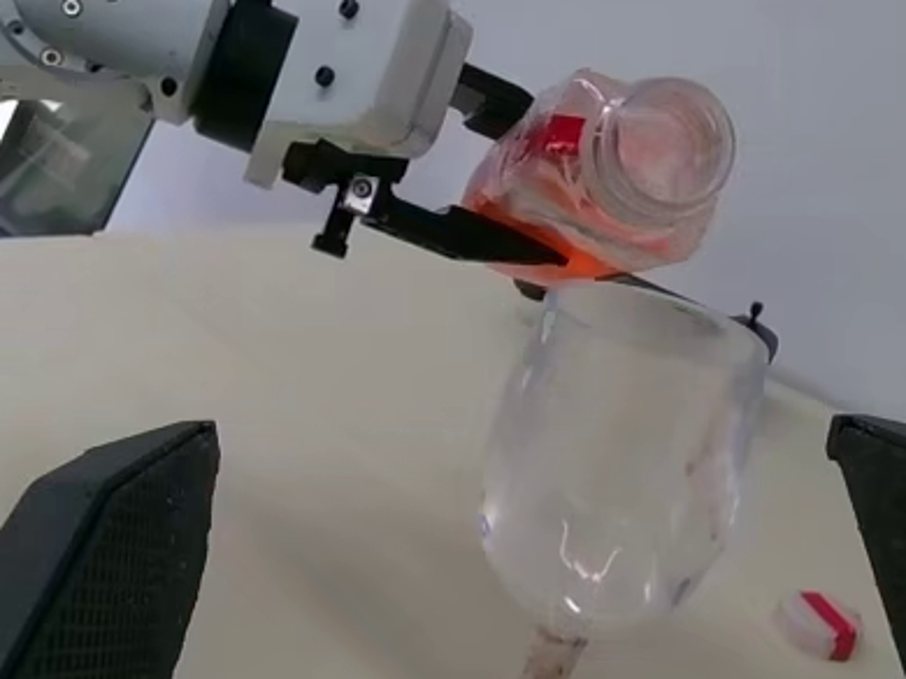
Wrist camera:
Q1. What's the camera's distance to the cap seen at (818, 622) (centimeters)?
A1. 40.5 centimeters

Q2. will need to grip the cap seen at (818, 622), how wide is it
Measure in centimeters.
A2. 3.8 centimeters

